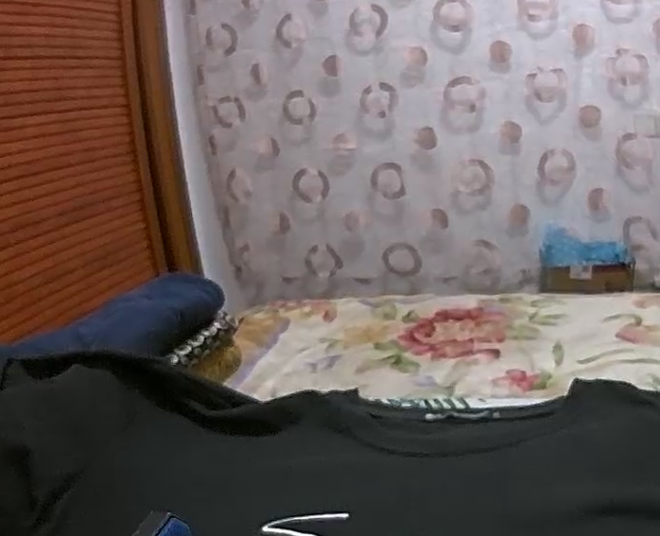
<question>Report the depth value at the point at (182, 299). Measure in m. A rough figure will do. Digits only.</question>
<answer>0.52</answer>
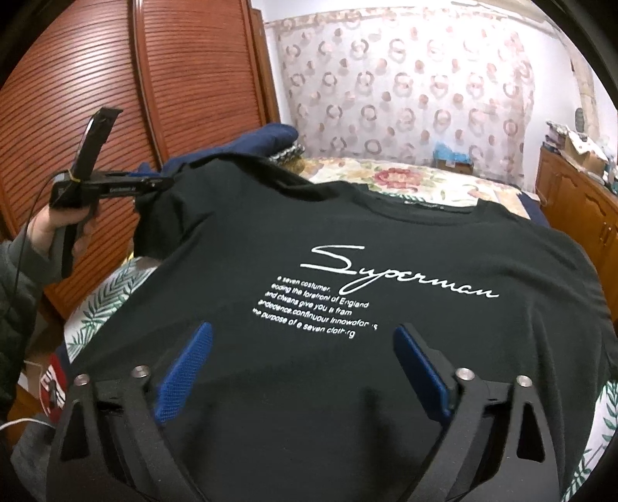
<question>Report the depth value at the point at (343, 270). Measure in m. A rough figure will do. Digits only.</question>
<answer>0.22</answer>
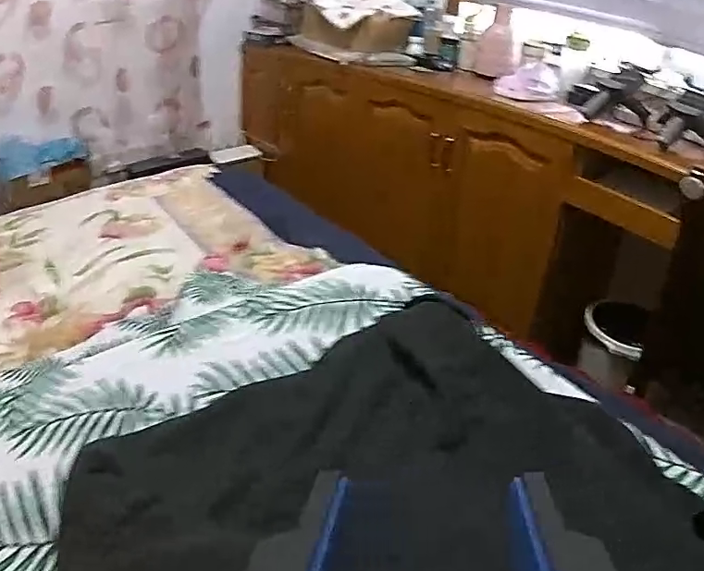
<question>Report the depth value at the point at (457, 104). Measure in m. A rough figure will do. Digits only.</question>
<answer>1.40</answer>
